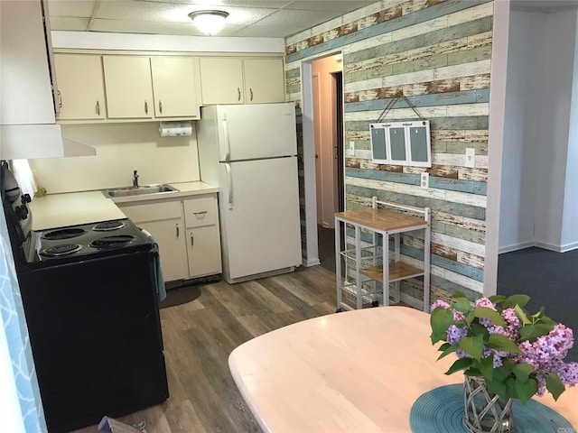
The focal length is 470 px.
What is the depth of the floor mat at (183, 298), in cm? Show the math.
Endpoints: (160, 302), (200, 294)
Actual size ≈ 36.1 cm
Size in pixels = sqrt((200 - 160)^2 + (302 - 294)^2) = 41 px
Distance from the camera = focal length * actual size / size in pixels = 470 * 36.1 / 41 = 413.8 cm
